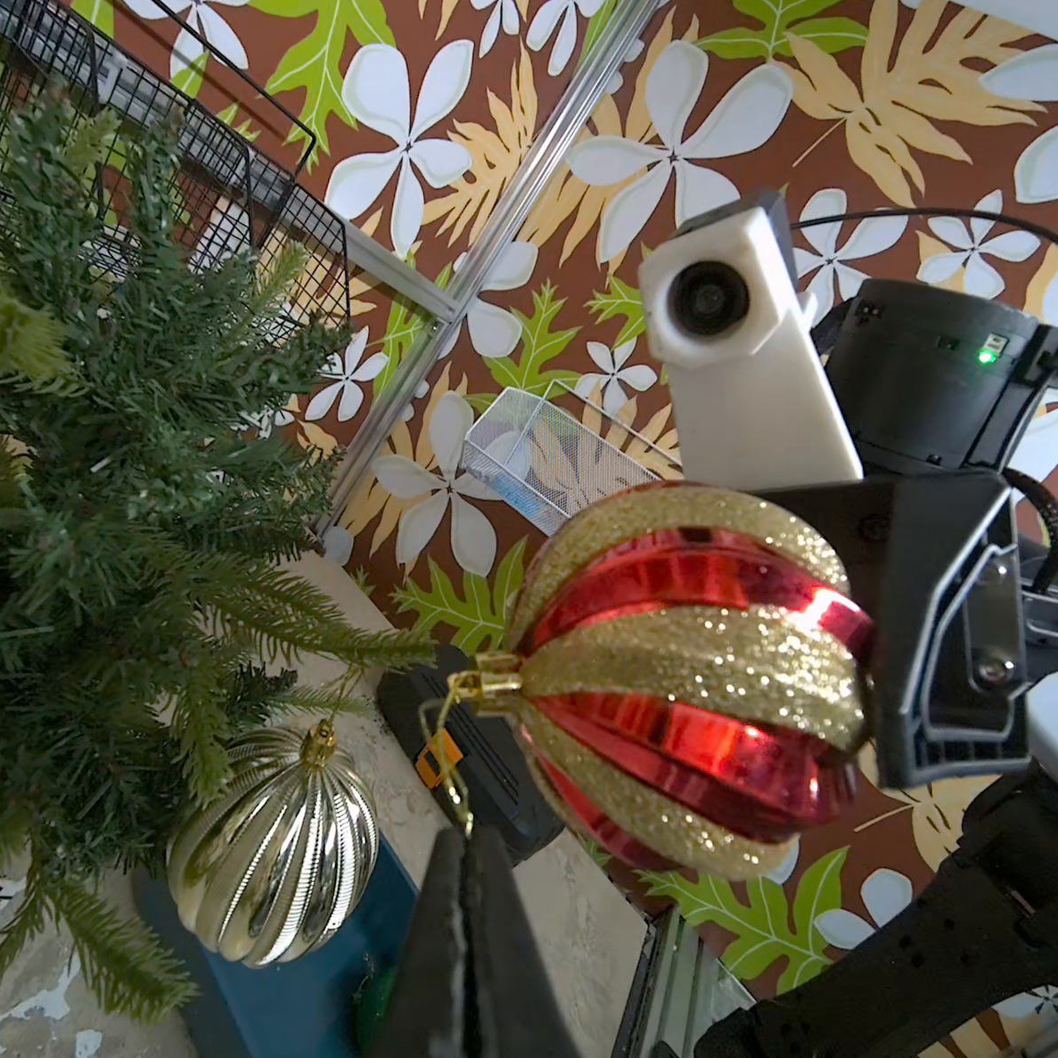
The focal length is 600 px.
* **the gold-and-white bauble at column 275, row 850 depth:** 0.200 m.
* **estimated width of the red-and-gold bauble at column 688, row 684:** 0.059 m.
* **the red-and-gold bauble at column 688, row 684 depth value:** 0.098 m.
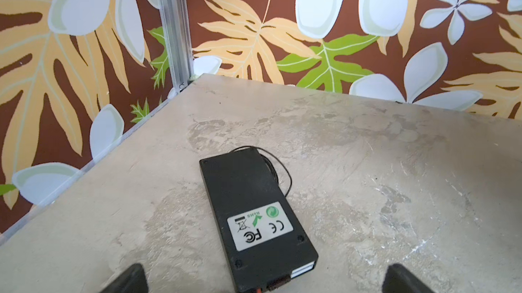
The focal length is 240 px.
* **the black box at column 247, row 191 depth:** 0.235 m.
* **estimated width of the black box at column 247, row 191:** 0.066 m.
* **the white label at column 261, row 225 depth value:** 0.207 m.
